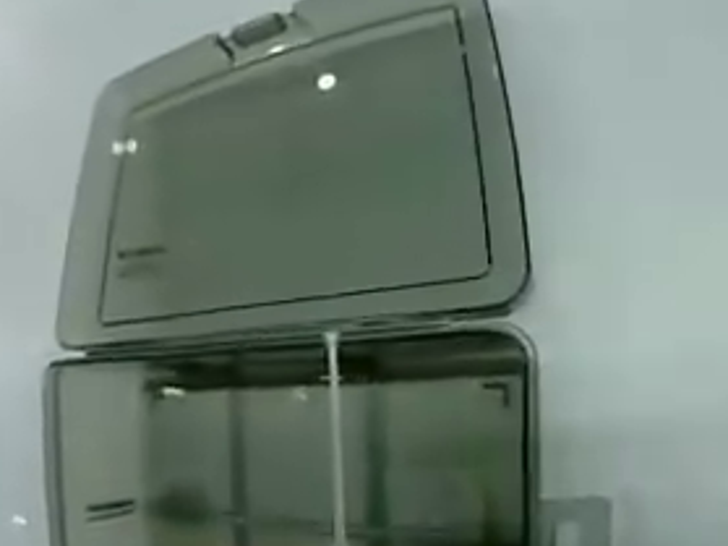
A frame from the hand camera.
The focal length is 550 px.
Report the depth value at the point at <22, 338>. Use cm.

around 24.8 cm

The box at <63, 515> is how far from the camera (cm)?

around 15.9 cm

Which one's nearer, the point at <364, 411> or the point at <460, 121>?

the point at <460, 121>

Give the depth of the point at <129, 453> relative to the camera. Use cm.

around 19.5 cm

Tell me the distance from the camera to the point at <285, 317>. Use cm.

around 14.9 cm

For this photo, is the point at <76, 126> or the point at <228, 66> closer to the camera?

the point at <228, 66>

